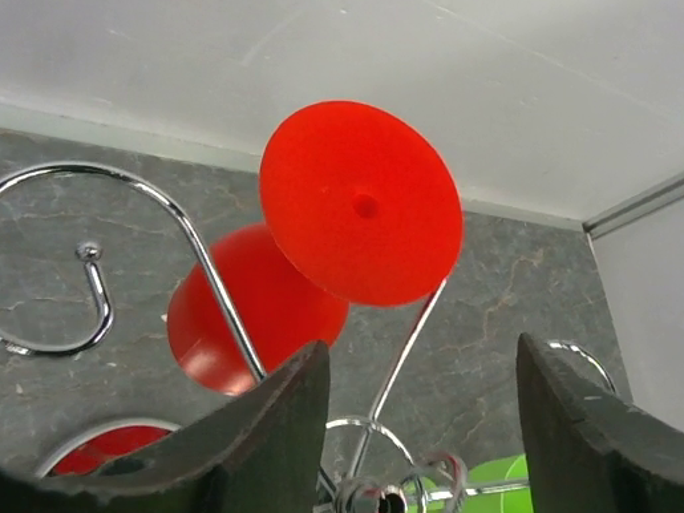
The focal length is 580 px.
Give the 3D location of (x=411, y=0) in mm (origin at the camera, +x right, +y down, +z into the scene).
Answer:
(55, -197, 446)

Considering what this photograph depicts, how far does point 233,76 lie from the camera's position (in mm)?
513

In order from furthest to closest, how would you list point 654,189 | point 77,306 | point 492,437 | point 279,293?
point 654,189, point 492,437, point 77,306, point 279,293

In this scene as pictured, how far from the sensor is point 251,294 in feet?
0.86

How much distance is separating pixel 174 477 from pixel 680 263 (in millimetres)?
871

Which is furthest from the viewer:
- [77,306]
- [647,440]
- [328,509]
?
[77,306]

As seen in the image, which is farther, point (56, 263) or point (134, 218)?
point (134, 218)

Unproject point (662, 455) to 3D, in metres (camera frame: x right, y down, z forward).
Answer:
(0.041, 0.026, 0.068)

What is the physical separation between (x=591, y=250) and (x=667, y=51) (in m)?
0.40

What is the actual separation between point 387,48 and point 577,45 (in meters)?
0.18

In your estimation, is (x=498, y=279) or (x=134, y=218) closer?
(x=134, y=218)

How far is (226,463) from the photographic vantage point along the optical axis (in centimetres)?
7.4

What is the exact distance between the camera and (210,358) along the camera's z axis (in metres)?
0.30

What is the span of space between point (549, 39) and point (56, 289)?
45.3cm

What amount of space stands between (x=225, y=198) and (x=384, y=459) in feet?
0.96

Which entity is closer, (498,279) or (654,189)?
(498,279)

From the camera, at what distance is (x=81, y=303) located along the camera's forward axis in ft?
1.55

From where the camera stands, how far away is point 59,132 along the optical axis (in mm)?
517

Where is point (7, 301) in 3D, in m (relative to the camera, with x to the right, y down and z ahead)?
(-0.236, 0.033, 0.452)

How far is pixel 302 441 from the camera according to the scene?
10.6cm

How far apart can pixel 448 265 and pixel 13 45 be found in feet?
1.34

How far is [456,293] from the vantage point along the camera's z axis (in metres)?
0.67

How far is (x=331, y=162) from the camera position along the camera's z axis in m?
0.20
